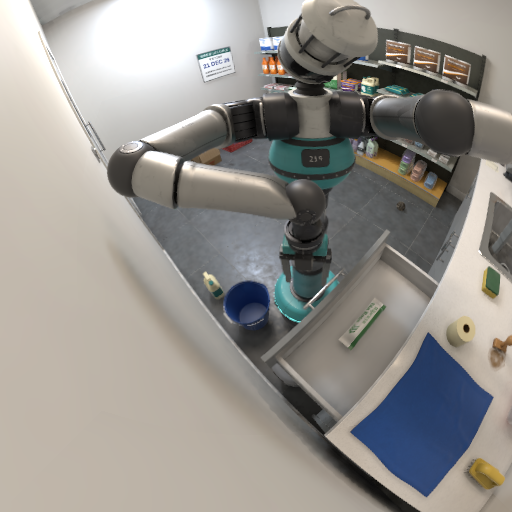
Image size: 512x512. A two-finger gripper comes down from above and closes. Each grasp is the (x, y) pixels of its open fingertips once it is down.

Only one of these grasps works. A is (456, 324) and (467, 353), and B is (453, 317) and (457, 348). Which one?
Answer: B

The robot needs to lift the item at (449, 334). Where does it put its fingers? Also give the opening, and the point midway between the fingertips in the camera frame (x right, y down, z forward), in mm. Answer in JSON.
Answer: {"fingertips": [[454, 317], [465, 346]], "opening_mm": 90, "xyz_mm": [547, 204, 415]}

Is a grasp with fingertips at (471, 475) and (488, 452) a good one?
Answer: No

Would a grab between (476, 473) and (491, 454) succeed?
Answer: No

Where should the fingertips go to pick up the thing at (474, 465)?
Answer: [[479, 485], [496, 462]]

